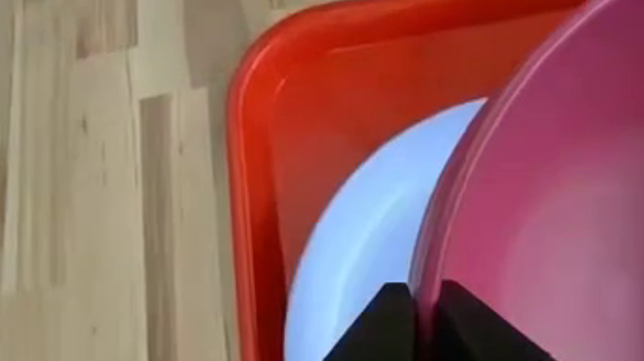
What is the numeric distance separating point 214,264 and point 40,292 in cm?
10.5

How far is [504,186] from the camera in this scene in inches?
4.78

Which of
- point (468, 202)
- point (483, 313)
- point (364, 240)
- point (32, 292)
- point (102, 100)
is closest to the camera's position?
point (483, 313)

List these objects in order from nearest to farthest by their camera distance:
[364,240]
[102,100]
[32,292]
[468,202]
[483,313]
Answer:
[483,313] → [468,202] → [364,240] → [32,292] → [102,100]

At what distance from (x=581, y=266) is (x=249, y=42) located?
1.018ft

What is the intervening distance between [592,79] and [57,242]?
0.334m

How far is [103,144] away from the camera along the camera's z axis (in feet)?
1.285

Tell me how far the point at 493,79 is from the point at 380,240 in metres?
0.122

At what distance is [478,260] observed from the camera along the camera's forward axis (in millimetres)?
122

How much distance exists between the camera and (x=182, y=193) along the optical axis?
37.0cm

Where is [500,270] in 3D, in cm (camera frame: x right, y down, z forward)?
(3.8, 1.9, 12.6)

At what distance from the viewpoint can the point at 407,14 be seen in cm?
37.3

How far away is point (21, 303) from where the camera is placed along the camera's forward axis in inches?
14.17

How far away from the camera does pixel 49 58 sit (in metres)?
0.423

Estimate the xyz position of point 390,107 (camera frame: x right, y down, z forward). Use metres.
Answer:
(0.042, -0.044, 0.365)

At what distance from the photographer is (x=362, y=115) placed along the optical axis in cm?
36.6

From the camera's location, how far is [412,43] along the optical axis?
1.242 ft

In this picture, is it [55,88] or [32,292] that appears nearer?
[32,292]

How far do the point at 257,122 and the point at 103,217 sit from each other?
109mm

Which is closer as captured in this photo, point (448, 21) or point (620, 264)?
point (620, 264)

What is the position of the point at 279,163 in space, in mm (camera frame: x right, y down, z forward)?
(-24, -10, 363)

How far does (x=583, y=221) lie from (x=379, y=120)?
236 millimetres

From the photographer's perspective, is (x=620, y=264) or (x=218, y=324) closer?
(x=620, y=264)
